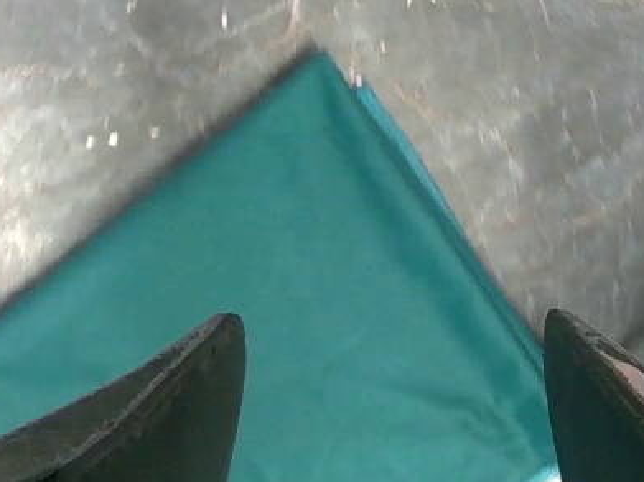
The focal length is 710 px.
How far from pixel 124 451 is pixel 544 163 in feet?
0.820

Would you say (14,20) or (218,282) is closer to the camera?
(14,20)

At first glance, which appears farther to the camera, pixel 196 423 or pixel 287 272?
pixel 287 272

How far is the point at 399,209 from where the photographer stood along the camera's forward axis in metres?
0.285

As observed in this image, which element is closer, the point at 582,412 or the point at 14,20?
the point at 582,412

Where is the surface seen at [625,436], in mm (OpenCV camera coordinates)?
(40, 26, 91)

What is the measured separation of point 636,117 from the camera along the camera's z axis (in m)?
0.302

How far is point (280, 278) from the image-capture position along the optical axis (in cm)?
28.6

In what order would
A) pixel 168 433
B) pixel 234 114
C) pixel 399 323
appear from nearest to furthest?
pixel 168 433 → pixel 234 114 → pixel 399 323

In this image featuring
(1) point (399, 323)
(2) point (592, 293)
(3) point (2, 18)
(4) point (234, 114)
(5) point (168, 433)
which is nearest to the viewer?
(5) point (168, 433)

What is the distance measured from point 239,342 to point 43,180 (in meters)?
0.136

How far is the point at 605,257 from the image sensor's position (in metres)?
0.325

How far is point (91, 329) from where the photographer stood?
27.3 cm

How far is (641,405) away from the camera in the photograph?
8.9cm

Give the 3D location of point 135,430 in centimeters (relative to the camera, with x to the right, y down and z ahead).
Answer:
(-2.3, 2.3, 9.1)

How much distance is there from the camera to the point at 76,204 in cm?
25.6

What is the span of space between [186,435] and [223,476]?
0.084ft

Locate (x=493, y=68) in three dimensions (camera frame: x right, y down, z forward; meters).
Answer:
(0.068, -0.069, 0.277)

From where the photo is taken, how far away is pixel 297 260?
0.933ft

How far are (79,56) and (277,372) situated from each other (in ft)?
0.468

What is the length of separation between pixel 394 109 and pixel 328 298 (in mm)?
81

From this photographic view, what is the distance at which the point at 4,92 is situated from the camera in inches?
9.37

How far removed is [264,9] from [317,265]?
0.327ft
